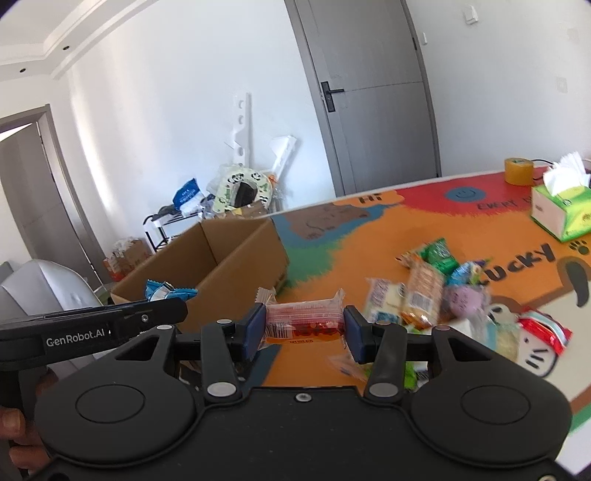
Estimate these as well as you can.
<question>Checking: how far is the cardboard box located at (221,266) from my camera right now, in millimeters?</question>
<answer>287</answer>
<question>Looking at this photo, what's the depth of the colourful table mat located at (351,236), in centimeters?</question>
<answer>49</answer>
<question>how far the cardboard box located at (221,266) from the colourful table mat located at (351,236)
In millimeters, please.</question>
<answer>266</answer>
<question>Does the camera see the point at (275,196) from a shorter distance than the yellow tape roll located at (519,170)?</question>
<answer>no</answer>
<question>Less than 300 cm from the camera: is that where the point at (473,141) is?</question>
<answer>yes</answer>
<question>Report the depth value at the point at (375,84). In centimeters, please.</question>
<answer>169</answer>
